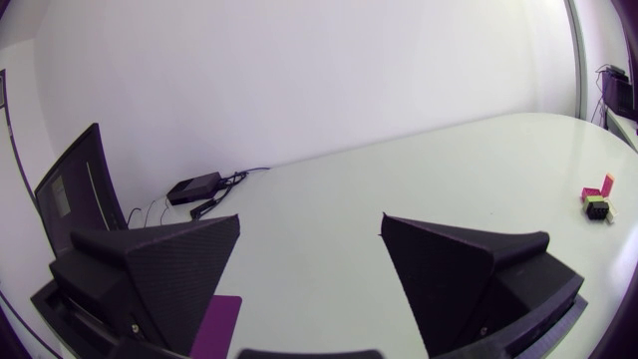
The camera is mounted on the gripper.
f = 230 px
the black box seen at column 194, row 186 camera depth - 78.6 cm
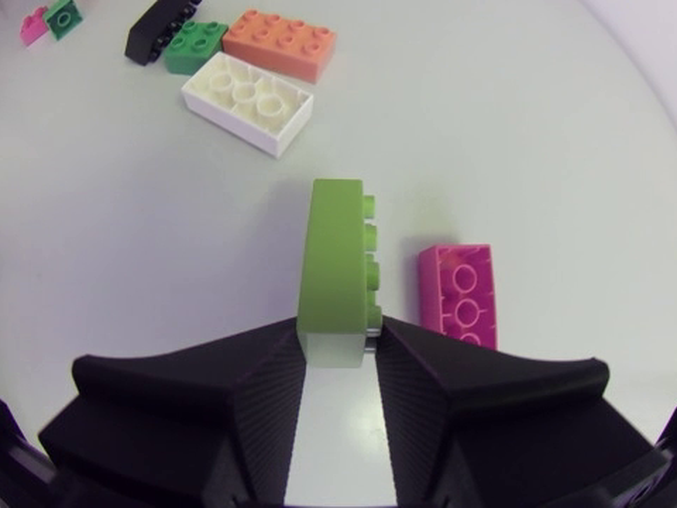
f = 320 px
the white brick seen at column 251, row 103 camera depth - 14.2 cm
